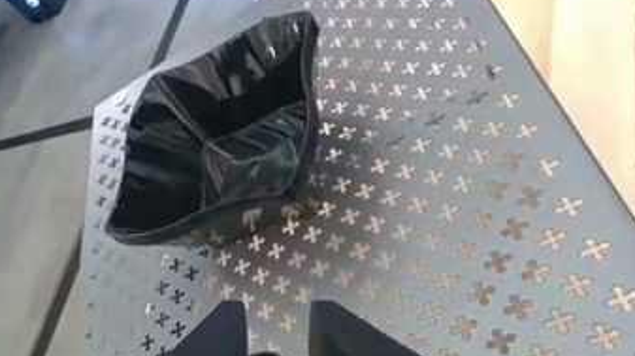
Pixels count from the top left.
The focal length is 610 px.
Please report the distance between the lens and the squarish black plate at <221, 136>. 27.2 centimetres.
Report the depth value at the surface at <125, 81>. 251.9 centimetres.
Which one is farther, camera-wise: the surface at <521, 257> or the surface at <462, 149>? The surface at <462, 149>.
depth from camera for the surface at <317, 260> 22.1 centimetres.
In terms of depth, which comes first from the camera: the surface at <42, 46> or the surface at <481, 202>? The surface at <481, 202>.
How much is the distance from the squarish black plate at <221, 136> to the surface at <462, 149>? 10.6 centimetres.
